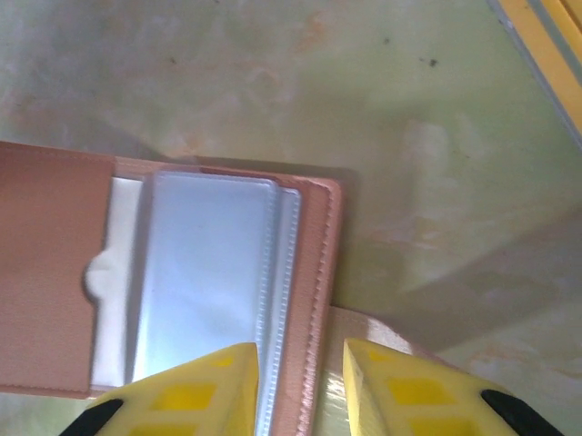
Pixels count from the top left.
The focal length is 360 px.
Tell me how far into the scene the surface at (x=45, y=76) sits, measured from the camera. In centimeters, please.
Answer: Looks like 19 centimeters.
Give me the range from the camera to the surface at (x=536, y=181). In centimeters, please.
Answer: Approximately 9 centimeters.
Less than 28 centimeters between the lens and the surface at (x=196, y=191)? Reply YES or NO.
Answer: YES
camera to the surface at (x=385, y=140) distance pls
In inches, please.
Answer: I'd estimate 4 inches.
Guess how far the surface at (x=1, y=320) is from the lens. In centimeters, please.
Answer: Somewhere near 15 centimeters.
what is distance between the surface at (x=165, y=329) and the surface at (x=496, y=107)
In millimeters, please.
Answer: It's about 135 millimeters.
